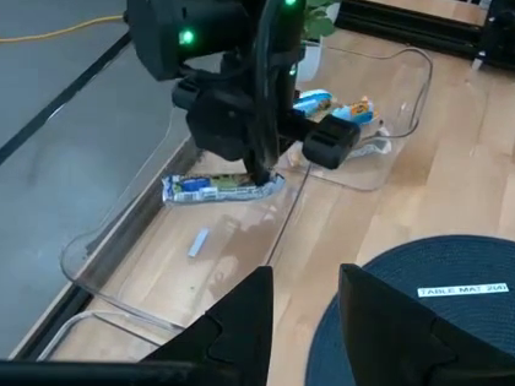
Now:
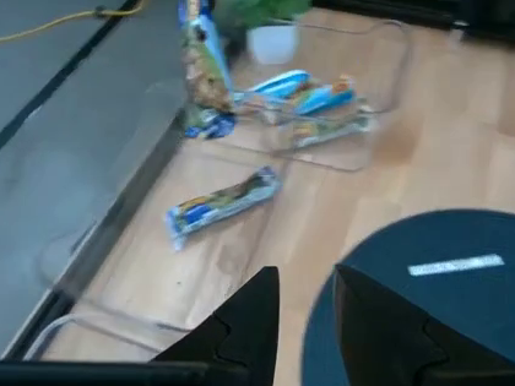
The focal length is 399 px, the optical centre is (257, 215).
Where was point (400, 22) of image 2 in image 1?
[423, 50]
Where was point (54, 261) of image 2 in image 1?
[75, 257]
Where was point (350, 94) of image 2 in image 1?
[369, 116]
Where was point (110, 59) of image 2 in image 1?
[135, 63]
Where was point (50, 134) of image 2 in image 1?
[72, 132]
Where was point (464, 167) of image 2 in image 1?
[476, 195]
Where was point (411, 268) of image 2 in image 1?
[419, 290]
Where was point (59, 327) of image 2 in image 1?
[78, 322]
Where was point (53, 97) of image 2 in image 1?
[77, 96]
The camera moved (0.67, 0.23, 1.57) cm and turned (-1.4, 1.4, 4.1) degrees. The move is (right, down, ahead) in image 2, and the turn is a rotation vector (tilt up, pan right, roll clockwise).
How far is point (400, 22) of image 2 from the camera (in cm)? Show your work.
In image 1: (423, 50)
Lens distortion: small
With the camera's turn undone = (423, 50) rotated by (1.4, -1.4, -4.1) degrees = (401, 29)
Shift in y = 29 - 22 = 7 px, too small to triangulate
Depth by eye ≈ 65.7 cm
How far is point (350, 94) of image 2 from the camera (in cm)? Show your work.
In image 1: (369, 116)
Lens distortion: small
With the camera's turn undone = (369, 116) rotated by (1.4, -1.4, -4.1) degrees = (352, 99)
Shift in y = 99 - 94 = 5 px, too small to triangulate
Depth by eye ≈ 53.9 cm
